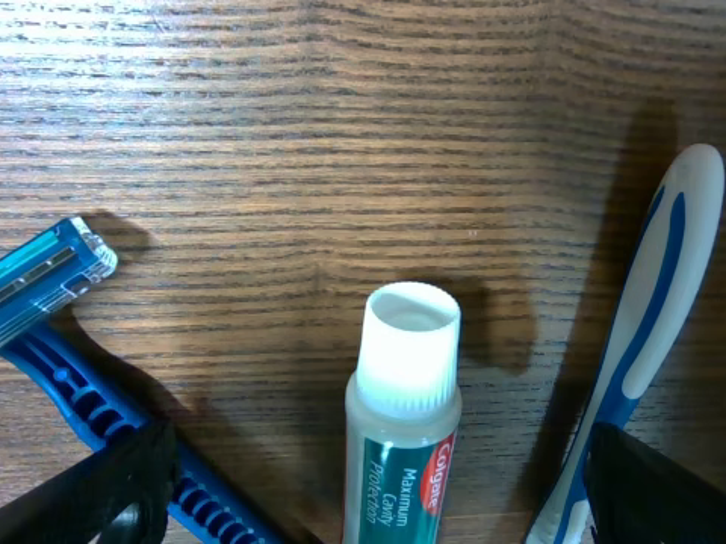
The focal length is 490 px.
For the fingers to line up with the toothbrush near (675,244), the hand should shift 5.1 centimetres right.
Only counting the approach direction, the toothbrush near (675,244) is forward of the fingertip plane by 0.7 centimetres.
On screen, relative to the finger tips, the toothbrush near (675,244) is higher.
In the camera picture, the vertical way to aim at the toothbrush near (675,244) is up.
